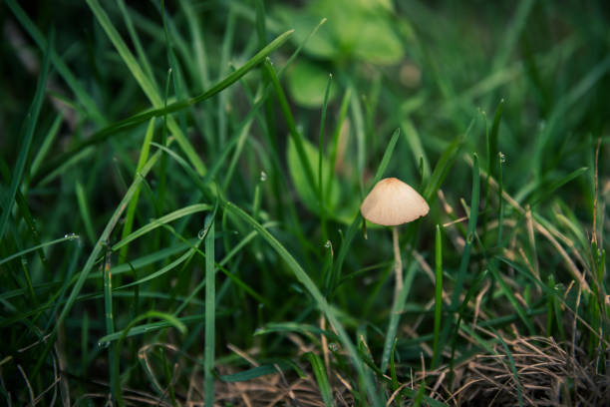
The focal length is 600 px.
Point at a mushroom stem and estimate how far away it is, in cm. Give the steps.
Pixel: (397, 264)
Edge pixels: (395, 226), (397, 299)
Apparent size = √((397 - 395)² + (299 - 226)²) = 73 px
Real size ≈ 2.2 cm
Distance = focal length · real size / apparent size = 600 · 2.2 / 73 = 18.1 cm
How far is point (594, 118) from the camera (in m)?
0.251
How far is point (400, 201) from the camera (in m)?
0.171
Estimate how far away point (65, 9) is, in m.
0.267
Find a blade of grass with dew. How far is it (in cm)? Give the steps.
Pixel: (164, 110)
Edge pixels: (33, 180), (292, 32)
Apparent size = √((292 - 33)² + (180 - 32)²) = 298 px
Real size ≈ 8.8 cm
Distance = focal length · real size / apparent size = 600 · 8.8 / 298 = 17.7 cm
